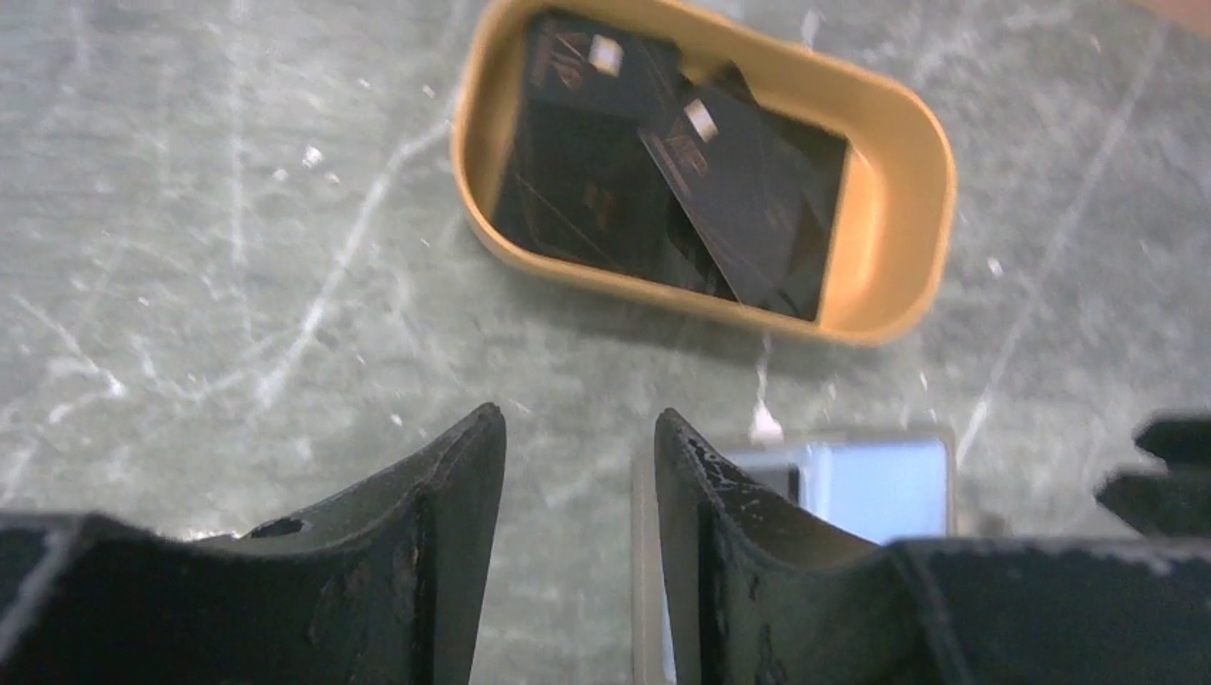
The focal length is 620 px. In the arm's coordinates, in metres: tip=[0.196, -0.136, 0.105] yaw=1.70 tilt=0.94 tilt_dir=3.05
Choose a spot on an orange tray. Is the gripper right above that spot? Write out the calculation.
Orange tray: pixel (897, 184)
Going straight down, the gripper lands at: (518, 393)
Gap right in the image: about 0.157 m
Gap up in the image: about 0.090 m
Image right, in the arm's axes = (cos(yaw), sin(yaw)) = (cos(1.70), sin(1.70)) = (-0.129, 0.992)
Image up, in the arm's axes = (-sin(yaw), cos(yaw)) = (-0.992, -0.129)
Move = gap right * image right + gap up * image up = 0.157 * (-0.129, 0.992) + 0.090 * (-0.992, -0.129) = (-0.110, 0.144) m
New position = tip + move = (0.196, -0.136) + (-0.110, 0.144) = (0.086, 0.008) m
Length of the move = sqrt((-0.110)^2 + 0.144^2) = 0.181 m
Lined up (within 0.02 m)? 0.181 >= 0.02, so no
